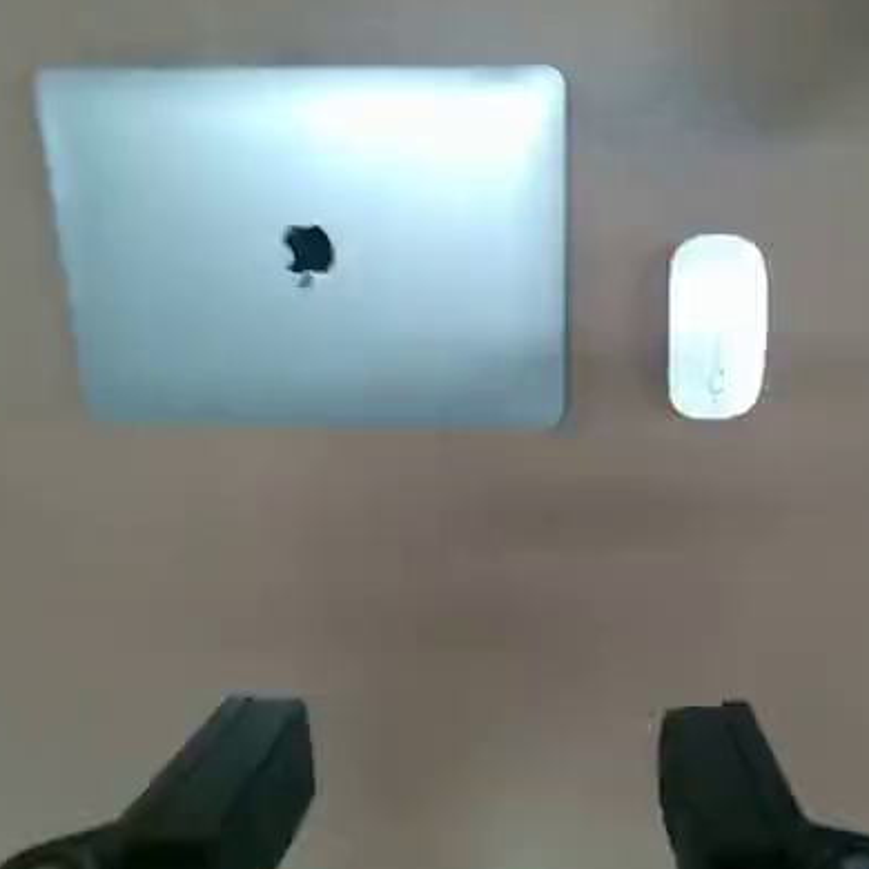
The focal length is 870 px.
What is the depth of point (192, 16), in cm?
48.9
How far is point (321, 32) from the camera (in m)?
0.491
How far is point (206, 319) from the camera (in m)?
0.531
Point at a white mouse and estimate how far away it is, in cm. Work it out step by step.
Position in the image: (716, 270)
Opposite edges: (718, 235), (718, 417)
Size in the image = 417 - 235 = 182 px
Physical size ~ 11.1 cm
Distance from the camera = focal length * physical size / size in the image = 870 * 11.1 / 182 = 53.1 cm
